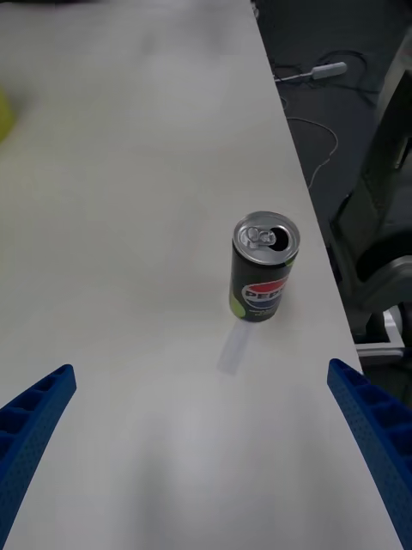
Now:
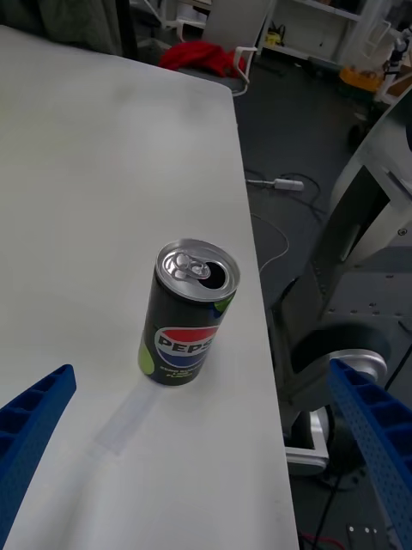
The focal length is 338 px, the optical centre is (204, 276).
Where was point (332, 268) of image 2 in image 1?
[385, 180]
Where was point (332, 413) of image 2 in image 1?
[405, 309]
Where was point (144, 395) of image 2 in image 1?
[241, 332]
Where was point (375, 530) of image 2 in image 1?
out of view
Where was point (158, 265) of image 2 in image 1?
[235, 240]
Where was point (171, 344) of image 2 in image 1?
[255, 294]
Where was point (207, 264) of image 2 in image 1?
[272, 230]
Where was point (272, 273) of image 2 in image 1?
[325, 178]
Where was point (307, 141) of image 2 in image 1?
[344, 4]
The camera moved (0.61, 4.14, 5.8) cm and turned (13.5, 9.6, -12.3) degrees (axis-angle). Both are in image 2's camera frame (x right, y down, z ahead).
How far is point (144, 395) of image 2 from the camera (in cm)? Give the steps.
In image 1: (241, 332)
Lens distortion: small
Without the rotation = (241, 332) rotated by (-13.5, -9.6, 12.3) degrees = (162, 419)
Shift in y = 419 - 395 = 24 px
Pixels from centre = 419 - 276 = 143 px
Depth = (focal length * move down - pixels from centre * move ahead) / shift = (338 * 4.14 - 143 * 5.8) / 24 = (1399.32 - 829.4) / 24 = 569.92 / 24 = 23.7 cm
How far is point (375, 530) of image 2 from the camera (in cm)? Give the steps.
In image 1: out of view, so can't triangulate
Depth by eye ~ 88.1 cm
